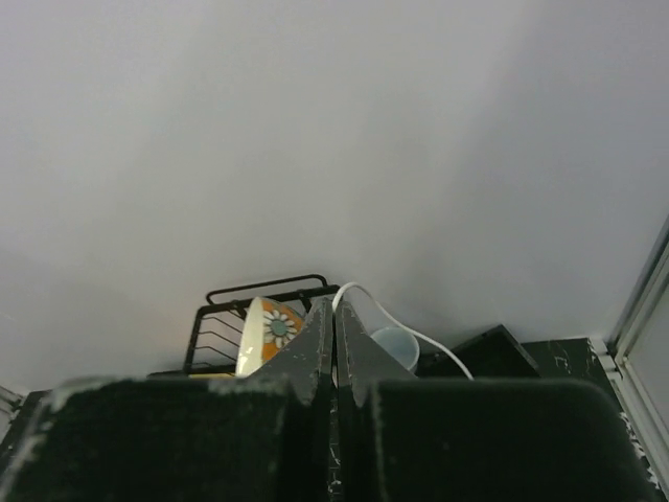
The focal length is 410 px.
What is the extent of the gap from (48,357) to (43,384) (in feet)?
0.423

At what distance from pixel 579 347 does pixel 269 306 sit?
0.538 metres

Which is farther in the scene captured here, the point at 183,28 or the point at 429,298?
the point at 429,298

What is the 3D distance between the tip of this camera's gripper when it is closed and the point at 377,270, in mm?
423

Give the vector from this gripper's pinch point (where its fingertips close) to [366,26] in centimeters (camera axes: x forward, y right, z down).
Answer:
(19.5, 2.5, -21.3)

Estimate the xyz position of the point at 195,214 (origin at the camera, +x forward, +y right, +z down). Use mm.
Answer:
(494, -172, -49)

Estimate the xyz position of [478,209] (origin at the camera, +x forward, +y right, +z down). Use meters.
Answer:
(0.487, 0.166, -0.055)

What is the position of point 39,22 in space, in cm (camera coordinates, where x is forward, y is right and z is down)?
(34.4, -25.4, -19.8)

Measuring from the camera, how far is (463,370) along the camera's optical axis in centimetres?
66.0

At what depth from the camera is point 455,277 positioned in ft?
1.899

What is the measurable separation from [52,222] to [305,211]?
0.316m

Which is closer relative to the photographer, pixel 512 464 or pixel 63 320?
pixel 512 464

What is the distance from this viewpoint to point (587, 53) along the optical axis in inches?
14.06

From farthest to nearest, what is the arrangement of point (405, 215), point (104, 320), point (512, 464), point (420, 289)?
1. point (104, 320)
2. point (420, 289)
3. point (405, 215)
4. point (512, 464)

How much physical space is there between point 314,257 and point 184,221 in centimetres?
16.9

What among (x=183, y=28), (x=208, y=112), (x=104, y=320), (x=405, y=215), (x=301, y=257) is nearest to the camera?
(x=183, y=28)

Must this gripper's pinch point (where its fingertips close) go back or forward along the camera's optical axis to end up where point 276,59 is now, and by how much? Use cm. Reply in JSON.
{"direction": "forward", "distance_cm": 21.5}

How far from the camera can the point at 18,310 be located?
640 mm

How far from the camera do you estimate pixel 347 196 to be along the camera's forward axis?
18.63 inches

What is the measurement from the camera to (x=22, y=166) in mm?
445

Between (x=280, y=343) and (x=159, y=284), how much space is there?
0.283 metres

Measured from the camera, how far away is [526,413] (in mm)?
33

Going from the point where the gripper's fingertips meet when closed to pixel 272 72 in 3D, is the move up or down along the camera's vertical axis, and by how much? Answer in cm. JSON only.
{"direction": "up", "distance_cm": 18.6}

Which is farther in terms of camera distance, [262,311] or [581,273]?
[581,273]

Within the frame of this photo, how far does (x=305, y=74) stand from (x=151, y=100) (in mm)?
153

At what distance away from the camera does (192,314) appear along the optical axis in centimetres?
64.4

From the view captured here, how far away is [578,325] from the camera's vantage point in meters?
0.659
